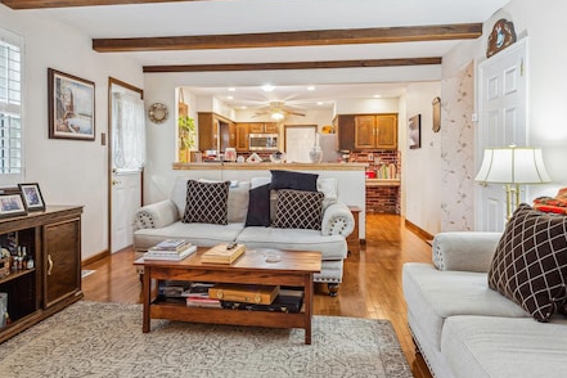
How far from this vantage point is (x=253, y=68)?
5417 mm

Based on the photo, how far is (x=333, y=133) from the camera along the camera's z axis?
892 centimetres

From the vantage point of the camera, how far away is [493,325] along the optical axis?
5.35ft

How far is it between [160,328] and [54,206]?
4.61 feet

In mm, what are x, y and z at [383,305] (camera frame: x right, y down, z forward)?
(774, 898, 3212)

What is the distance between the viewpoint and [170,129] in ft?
18.3

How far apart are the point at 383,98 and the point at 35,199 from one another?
267 inches

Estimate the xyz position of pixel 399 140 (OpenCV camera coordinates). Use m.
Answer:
(2.30, -0.98, 8.06)

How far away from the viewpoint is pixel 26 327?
2.59m

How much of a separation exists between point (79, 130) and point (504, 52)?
13.3ft

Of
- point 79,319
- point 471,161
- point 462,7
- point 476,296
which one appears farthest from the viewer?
point 471,161

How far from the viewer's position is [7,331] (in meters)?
2.44

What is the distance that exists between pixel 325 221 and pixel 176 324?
151cm

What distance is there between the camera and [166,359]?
2.27 meters

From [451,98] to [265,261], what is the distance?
11.4 feet

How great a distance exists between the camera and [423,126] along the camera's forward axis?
629cm

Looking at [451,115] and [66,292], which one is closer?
[66,292]

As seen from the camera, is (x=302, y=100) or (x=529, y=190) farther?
(x=302, y=100)

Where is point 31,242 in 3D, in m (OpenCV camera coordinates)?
(-1.75, 0.37, 2.72)

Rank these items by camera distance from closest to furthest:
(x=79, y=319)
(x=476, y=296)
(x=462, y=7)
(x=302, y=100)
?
(x=476, y=296), (x=79, y=319), (x=462, y=7), (x=302, y=100)

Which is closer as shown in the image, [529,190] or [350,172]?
[529,190]

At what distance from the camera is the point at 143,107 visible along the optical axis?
5517 millimetres

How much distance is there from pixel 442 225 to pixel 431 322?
358cm
